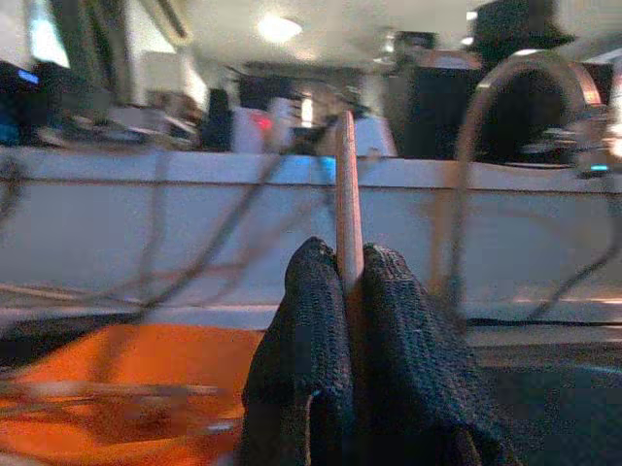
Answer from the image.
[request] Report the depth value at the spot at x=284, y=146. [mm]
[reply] Roughly 479mm from the viewpoint.
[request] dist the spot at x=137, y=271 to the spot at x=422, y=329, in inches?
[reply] Estimated: 18.3in.
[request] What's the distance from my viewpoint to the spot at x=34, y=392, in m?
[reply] Depth: 0.292m.
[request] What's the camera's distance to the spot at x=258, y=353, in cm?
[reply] 7.1cm.
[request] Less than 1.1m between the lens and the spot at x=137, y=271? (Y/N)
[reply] Y
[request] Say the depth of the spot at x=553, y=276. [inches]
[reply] Roughly 21.4in.
